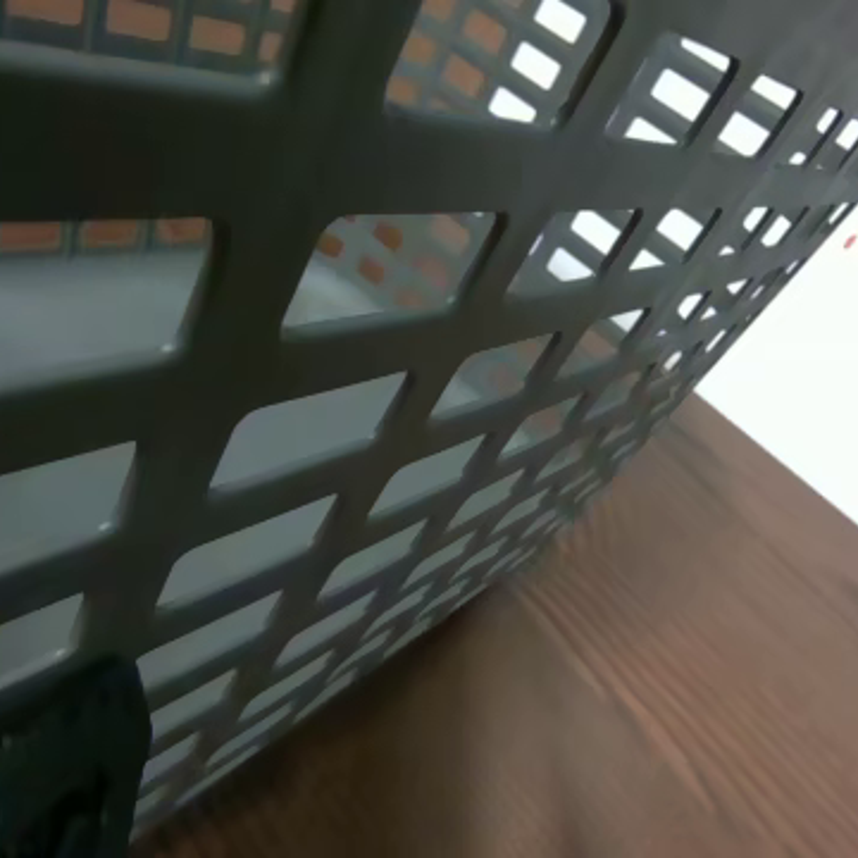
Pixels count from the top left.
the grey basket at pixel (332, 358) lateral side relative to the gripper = left
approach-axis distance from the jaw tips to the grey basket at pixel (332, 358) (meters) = 0.015
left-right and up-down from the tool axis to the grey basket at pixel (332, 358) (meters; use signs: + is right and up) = -0.019, 0.040
